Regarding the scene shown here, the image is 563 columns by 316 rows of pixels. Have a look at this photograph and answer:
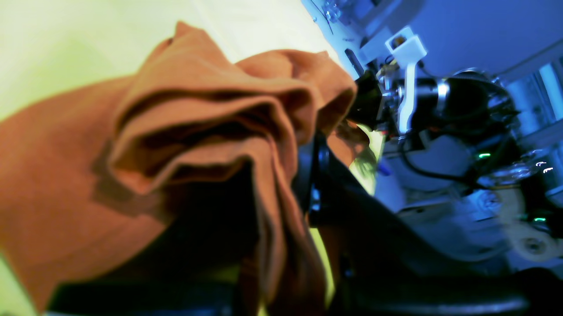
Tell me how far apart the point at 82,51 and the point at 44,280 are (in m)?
0.115

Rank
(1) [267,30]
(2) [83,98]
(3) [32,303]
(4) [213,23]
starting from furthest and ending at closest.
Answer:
(1) [267,30], (4) [213,23], (2) [83,98], (3) [32,303]

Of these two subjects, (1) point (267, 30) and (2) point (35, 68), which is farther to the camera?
(1) point (267, 30)

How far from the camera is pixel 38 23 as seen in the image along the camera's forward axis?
0.118 metres

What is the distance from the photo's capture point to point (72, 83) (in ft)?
0.388

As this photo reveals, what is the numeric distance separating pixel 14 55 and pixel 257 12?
276 millimetres

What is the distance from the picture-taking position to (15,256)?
3.26 inches

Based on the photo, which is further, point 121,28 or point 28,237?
point 121,28

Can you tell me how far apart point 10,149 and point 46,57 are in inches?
2.05

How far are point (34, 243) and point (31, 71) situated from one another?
78 mm

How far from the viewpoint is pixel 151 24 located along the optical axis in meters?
0.173

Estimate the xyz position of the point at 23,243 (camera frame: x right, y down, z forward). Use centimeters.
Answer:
(-9.6, 3.0, 8.5)

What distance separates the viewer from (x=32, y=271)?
0.277 ft

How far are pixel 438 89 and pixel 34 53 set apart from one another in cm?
37.5

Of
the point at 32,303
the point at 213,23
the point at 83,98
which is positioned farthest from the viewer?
the point at 213,23

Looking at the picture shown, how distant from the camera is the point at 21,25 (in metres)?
0.112

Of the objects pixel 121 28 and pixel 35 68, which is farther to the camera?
pixel 121 28

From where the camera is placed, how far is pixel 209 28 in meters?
0.222

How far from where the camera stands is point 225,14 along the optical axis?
254mm

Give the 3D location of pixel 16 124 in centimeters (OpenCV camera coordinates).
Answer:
(-11.1, -1.5, 9.6)

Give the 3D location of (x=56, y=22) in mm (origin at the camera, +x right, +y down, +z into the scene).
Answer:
(-123, -74, 124)

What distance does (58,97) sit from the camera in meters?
0.109
